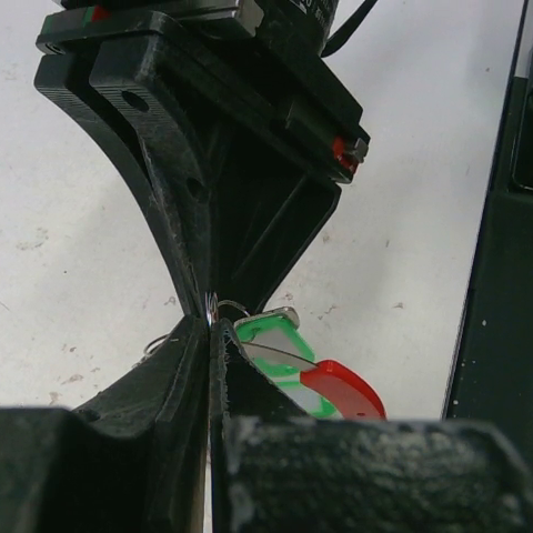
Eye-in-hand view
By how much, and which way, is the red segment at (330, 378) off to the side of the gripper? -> Right by 4.3 centimeters
